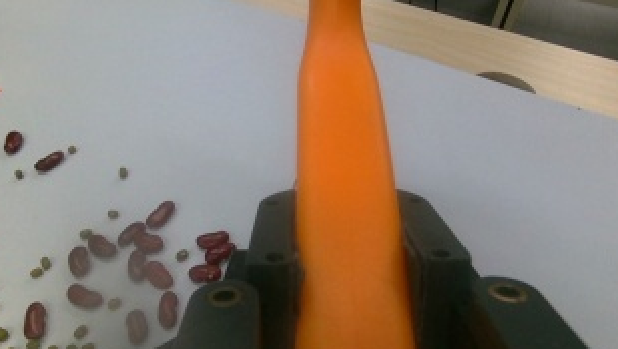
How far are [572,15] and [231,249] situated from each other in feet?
5.59

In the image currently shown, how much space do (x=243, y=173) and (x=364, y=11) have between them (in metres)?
0.22

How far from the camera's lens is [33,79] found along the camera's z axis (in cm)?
29.1

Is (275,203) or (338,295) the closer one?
(338,295)

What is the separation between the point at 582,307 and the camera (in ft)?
0.60

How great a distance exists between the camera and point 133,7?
1.156 feet

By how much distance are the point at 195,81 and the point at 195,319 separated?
0.25 m

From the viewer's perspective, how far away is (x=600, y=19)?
58.57 inches

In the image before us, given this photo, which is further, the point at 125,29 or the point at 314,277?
the point at 125,29

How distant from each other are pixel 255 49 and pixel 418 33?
0.453ft

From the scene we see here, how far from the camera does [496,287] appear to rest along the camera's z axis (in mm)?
70

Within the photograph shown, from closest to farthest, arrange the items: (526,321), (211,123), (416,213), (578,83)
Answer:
(526,321) → (416,213) → (211,123) → (578,83)

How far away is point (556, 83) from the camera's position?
1.037 ft

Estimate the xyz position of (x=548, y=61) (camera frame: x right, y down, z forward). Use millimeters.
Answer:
(181, -85, 336)

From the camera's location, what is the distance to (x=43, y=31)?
33.1 centimetres

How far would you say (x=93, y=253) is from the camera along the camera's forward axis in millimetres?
200

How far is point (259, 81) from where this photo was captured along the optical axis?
28.8cm

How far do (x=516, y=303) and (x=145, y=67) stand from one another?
0.29 m

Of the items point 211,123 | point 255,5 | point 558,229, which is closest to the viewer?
point 558,229

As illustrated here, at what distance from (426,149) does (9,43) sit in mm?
306

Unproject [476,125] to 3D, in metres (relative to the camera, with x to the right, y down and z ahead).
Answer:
(0.098, -0.029, 0.259)

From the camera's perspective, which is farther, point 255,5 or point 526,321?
point 255,5

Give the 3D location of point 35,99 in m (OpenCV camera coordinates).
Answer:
(-0.175, -0.048, 0.277)
